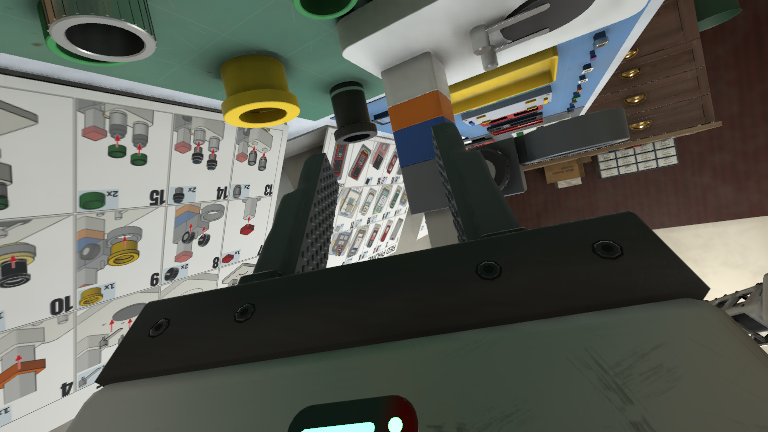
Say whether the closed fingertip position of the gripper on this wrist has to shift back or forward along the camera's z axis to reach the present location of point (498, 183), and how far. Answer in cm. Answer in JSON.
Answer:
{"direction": "forward", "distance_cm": 6.5}

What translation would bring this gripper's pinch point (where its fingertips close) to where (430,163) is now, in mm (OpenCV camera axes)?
(37, -14, 99)

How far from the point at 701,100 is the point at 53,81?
2.39 meters

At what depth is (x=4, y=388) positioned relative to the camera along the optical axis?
0.24 metres

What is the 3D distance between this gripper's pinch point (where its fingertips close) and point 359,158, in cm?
41.6

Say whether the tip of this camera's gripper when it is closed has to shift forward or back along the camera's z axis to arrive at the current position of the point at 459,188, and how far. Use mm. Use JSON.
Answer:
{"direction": "back", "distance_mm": 49}

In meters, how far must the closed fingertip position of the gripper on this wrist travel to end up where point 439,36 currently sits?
0.13

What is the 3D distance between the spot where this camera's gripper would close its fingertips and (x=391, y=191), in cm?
58.1

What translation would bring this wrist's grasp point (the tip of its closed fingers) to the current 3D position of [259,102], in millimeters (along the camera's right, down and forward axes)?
(-89, -54, 79)

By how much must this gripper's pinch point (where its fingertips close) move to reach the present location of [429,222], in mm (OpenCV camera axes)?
(39, 33, 115)

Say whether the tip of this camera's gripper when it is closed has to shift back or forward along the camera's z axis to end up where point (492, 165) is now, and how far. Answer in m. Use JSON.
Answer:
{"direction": "forward", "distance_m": 0.065}

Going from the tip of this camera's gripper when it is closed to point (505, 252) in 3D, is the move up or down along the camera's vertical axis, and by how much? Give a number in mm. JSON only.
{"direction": "down", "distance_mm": 35}

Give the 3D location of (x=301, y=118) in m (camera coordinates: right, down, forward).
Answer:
(-0.106, -0.125, 0.406)

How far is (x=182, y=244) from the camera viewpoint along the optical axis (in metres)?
0.33

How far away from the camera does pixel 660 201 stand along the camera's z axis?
221.0 cm

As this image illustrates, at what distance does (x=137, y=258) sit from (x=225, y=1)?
0.25 meters

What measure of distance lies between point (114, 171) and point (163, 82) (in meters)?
0.08

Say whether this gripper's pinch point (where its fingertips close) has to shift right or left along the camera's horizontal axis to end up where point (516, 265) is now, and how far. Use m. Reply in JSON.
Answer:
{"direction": "right", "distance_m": 0.025}

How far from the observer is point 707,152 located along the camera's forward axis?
6.796 feet

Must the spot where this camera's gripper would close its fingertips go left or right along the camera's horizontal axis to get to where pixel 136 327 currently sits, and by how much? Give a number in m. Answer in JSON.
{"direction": "left", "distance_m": 0.055}
